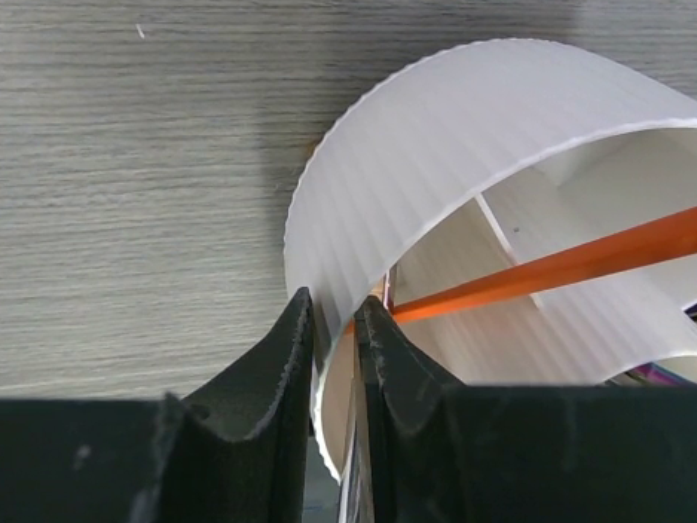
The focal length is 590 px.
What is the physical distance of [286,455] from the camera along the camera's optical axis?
3.07 inches

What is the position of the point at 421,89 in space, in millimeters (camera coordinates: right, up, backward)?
(19, 46, -154)

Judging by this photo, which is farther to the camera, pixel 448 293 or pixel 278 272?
pixel 278 272

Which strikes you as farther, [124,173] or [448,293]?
[124,173]

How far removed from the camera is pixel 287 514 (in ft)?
0.265

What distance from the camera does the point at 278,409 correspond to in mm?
78

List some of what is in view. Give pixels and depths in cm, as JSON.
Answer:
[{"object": "orange chopstick", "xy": [618, 251], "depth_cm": 10.8}, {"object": "cup", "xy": [467, 143], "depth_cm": 13.0}]

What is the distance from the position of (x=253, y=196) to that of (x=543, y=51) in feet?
0.367

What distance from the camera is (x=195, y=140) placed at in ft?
0.649

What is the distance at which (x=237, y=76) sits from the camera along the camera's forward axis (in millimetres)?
188

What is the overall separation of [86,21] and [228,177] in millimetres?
67

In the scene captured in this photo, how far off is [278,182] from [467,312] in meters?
0.087

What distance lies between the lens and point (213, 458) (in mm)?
44

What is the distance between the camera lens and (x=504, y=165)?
120 mm

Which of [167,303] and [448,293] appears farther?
[167,303]

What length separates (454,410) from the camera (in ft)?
0.127

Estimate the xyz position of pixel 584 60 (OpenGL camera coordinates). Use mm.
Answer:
(62, 53, -150)

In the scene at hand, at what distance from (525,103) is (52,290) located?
0.182 m
